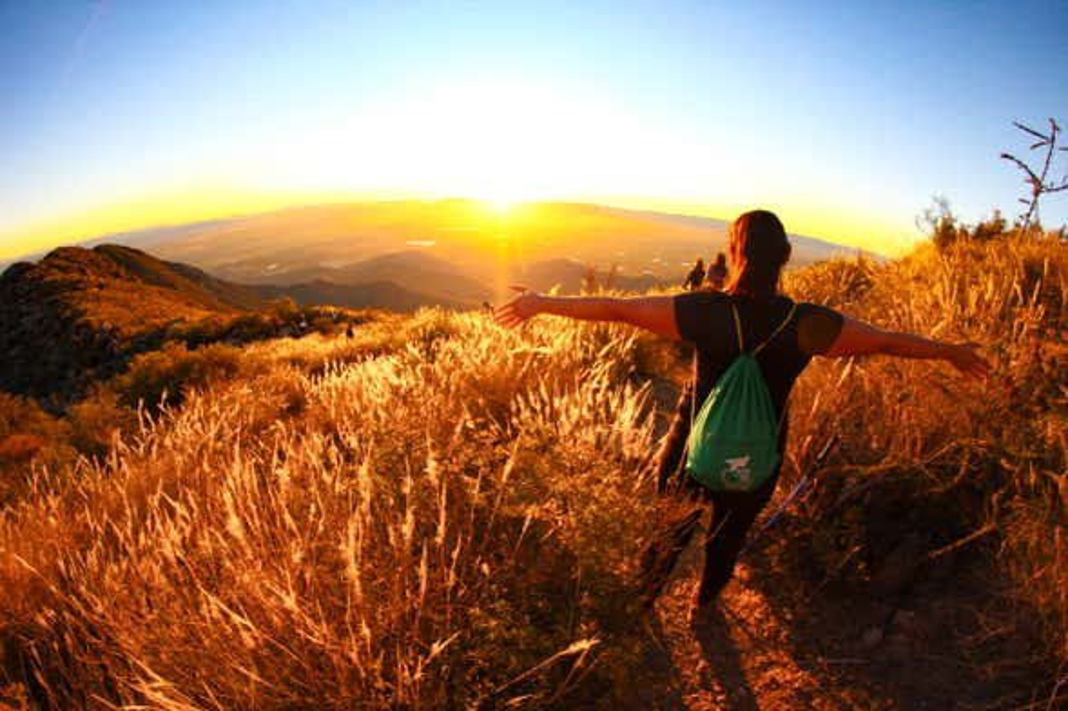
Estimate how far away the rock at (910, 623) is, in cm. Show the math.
Endpoints: (889, 624), (926, 624)
Real size ≈ 18.7 cm
Size in the image = 926 - 889 = 37 px
Focal length ≈ 520 px
Distance = focal length * real size / size in the image = 520 * 18.7 / 37 = 262.8 cm
